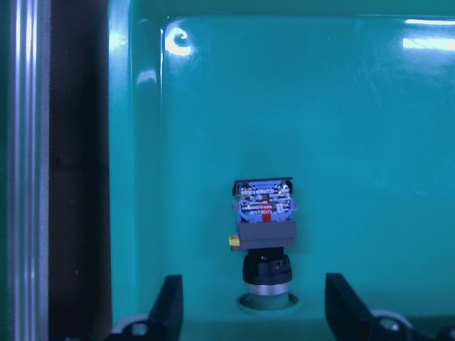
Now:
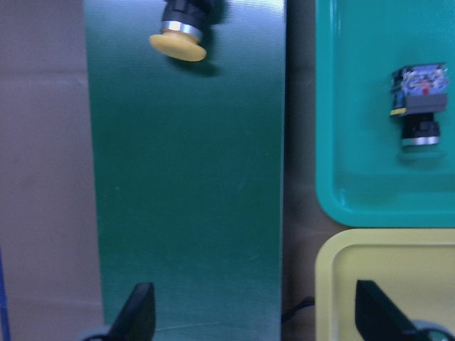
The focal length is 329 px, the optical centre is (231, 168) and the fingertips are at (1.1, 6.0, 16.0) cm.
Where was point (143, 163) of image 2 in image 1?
out of view
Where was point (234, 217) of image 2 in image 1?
out of view
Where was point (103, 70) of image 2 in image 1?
out of view
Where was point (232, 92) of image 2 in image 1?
out of view
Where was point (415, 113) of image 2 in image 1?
[255, 248]
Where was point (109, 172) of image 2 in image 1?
out of view
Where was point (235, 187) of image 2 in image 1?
out of view
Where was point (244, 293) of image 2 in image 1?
out of view
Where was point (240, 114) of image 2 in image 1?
out of view
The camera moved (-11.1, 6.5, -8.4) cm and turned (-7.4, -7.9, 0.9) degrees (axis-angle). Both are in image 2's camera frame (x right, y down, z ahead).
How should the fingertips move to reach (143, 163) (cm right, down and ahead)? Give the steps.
Match in image 1: out of view, so can't triangulate
Depth by eye ≈ 25.5 cm
Right of the camera = (x - centre x) * depth / focal length = (143 - 231) * 25.5 / 329 = -6.8 cm
Down from the camera = (y - centre y) * depth / focal length = (163 - 168) * 25.5 / 329 = -0.4 cm
From the fingertips = (right, down, depth) - fingertips = (-6.8, -0.4, 25.5) - (1.1, 6.0, 16.0) = (-7.9, -6.4, 9.5) cm
Would closing now pinch that exact spot? no
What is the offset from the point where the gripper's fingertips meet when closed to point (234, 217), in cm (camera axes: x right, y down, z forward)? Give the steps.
Match in image 1: out of view, so can't triangulate
Depth by eye ≈ 25.4 cm
Right of the camera = (x - centre x) * depth / focal length = (234 - 231) * 25.4 / 329 = 0.2 cm
Down from the camera = (y - centre y) * depth / focal length = (217 - 168) * 25.4 / 329 = 3.8 cm
From the fingertips = (right, down, depth) - fingertips = (0.2, 3.8, 25.4) - (1.1, 6.0, 16.0) = (-0.9, -2.2, 9.4) cm
Would closing now pinch that exact spot? no
